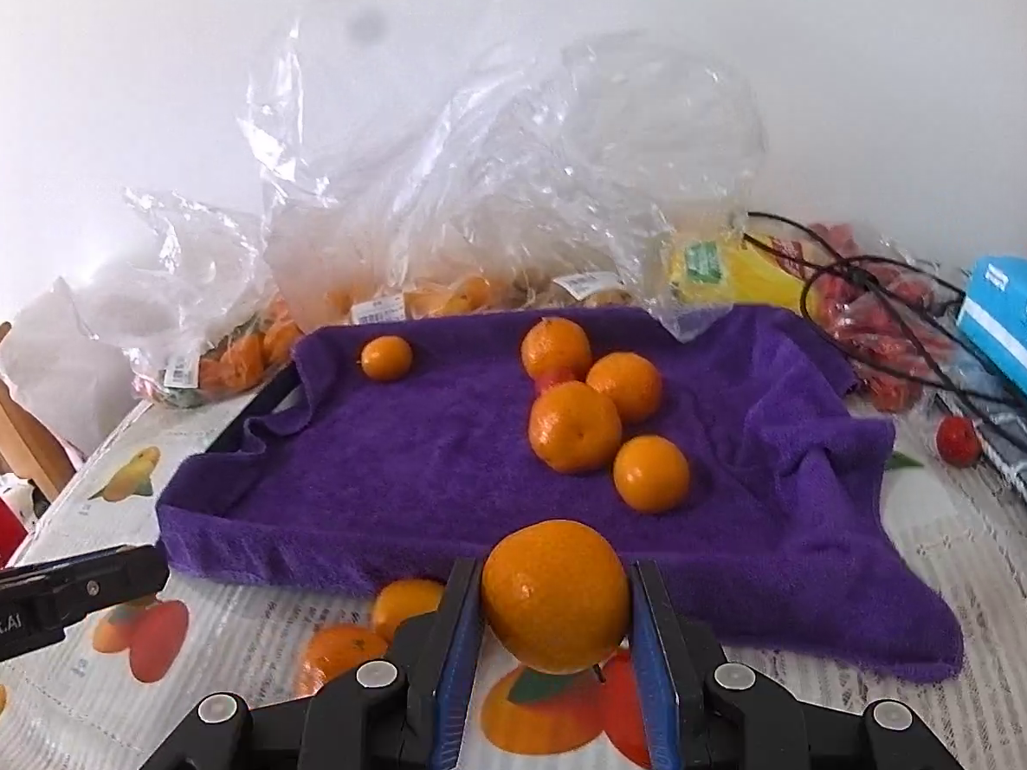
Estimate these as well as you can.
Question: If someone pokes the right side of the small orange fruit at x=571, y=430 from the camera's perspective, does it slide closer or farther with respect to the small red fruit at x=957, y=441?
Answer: farther

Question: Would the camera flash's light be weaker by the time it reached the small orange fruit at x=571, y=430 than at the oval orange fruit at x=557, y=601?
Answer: yes

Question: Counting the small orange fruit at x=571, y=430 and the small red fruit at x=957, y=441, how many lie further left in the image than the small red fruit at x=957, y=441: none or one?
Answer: one

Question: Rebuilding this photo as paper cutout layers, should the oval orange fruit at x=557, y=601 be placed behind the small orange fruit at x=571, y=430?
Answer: no

